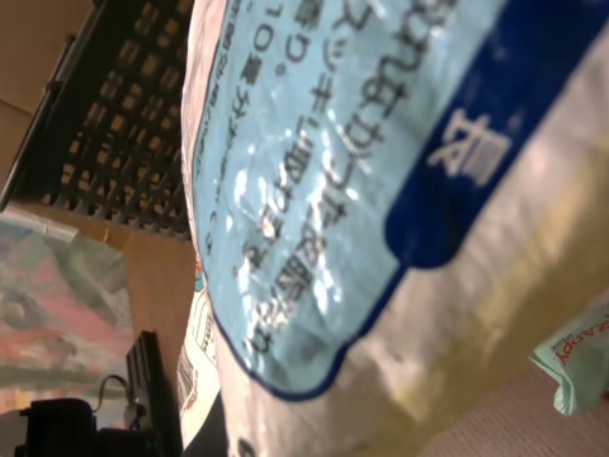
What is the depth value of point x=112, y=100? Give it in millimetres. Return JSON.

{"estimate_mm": 391}

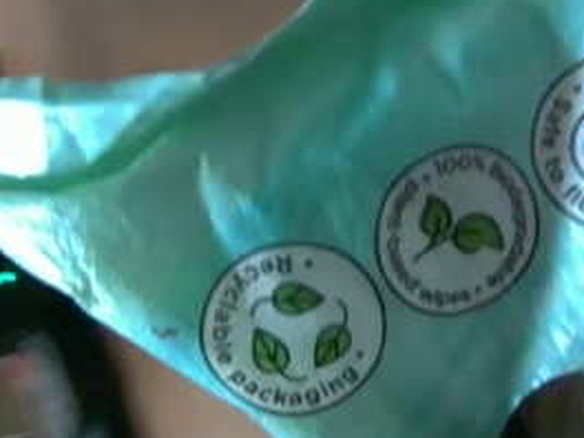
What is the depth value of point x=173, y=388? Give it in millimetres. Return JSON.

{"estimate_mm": 357}

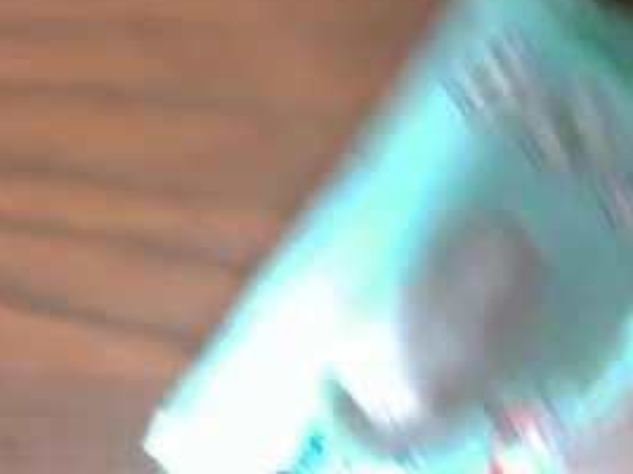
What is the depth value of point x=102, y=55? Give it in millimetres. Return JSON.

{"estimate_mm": 170}

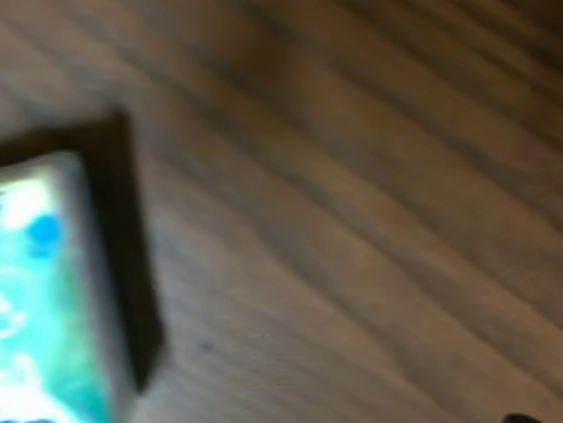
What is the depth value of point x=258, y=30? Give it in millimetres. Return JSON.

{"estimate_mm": 158}

